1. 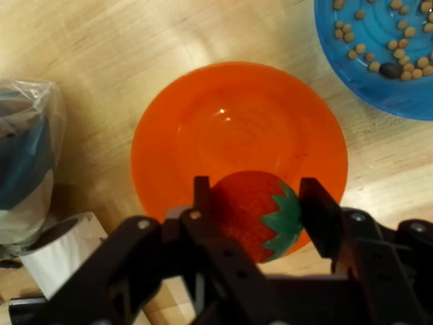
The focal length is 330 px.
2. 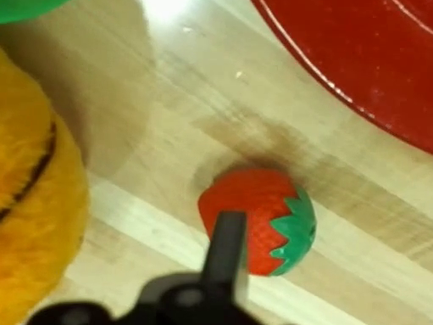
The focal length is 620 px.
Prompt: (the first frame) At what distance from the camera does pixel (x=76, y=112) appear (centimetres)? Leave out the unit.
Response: 24.0

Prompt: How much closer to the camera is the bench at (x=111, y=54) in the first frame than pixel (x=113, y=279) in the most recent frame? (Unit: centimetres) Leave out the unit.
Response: 11.0

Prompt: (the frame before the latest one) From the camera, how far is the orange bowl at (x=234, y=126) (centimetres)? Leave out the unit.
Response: 22.5

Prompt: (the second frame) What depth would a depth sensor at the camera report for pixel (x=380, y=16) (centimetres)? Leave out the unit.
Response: 19.4

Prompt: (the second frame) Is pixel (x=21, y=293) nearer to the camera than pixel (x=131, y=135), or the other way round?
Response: pixel (x=21, y=293)

